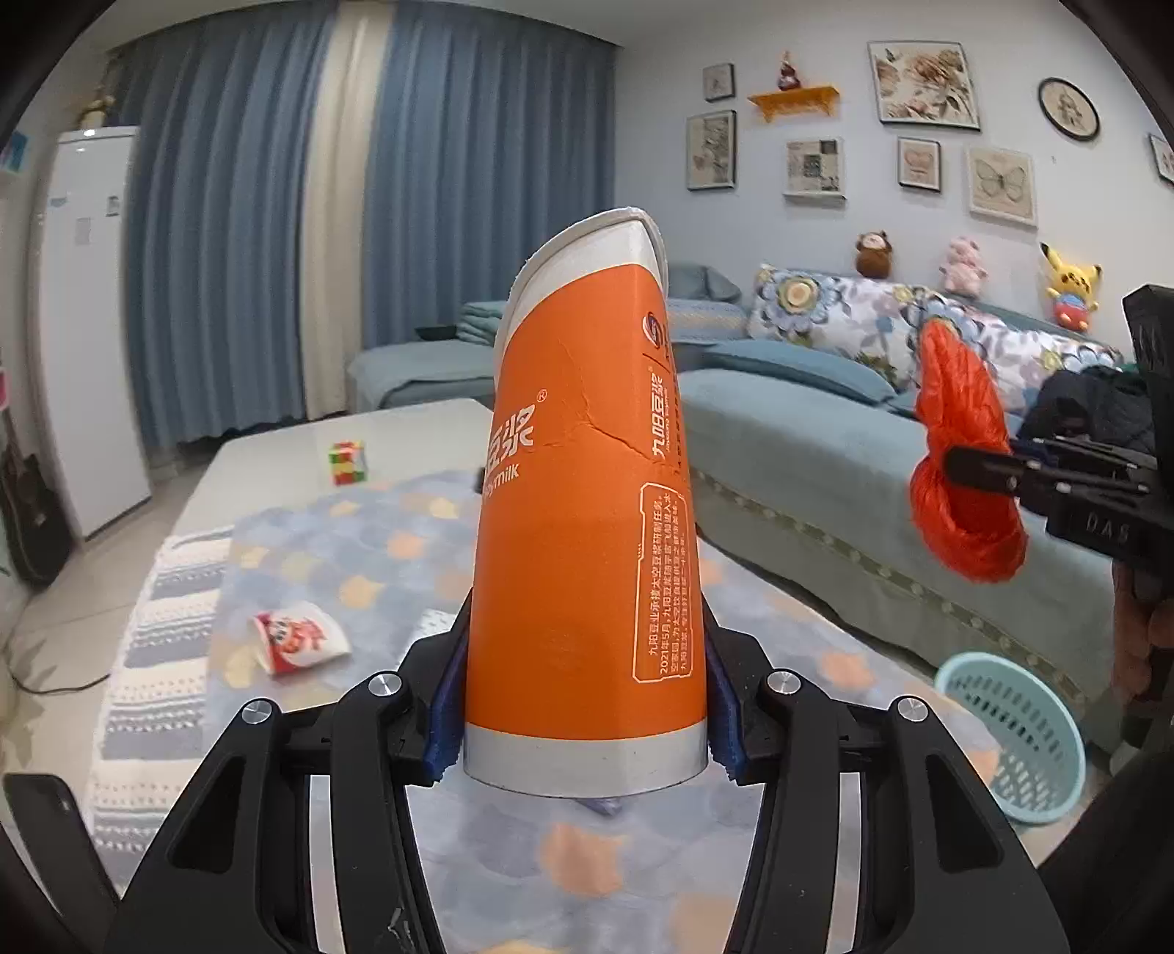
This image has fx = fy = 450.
Depth-wise, the tall orange paper cup at (x=583, y=514) or the flattened red-white cup at (x=301, y=635): which comes first?
the tall orange paper cup
Width across the tall orange paper cup at (x=583, y=514), please. Give it in cm.
4.7 cm
